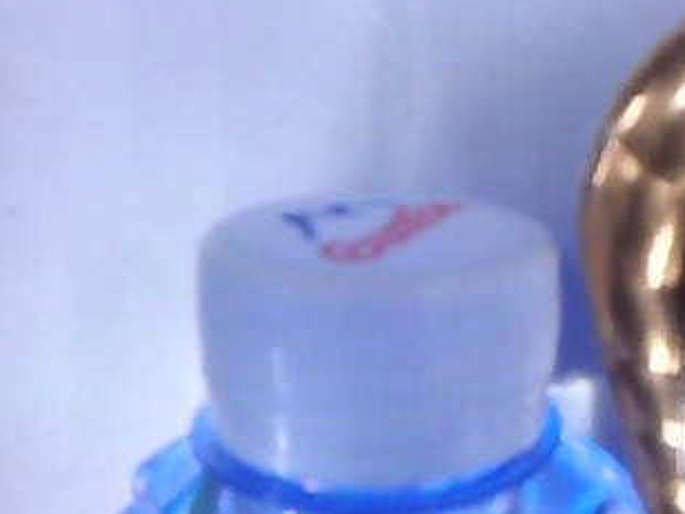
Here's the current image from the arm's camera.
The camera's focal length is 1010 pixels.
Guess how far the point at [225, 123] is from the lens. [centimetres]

About 12.4 cm

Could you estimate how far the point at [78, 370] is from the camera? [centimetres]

About 13.7 cm

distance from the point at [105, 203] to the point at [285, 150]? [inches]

About 0.9 in

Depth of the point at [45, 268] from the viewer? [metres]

About 0.134 m

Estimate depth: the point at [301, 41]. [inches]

About 4.7 in

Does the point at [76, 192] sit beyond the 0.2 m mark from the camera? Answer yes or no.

No

